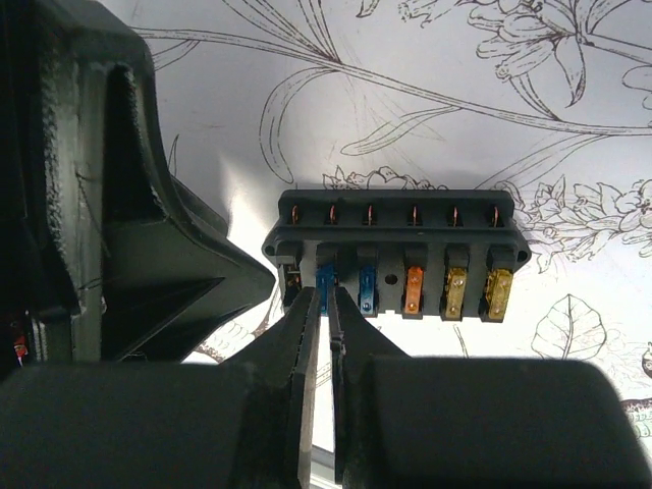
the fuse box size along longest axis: 4.0 in.
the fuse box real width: 1.9 in.
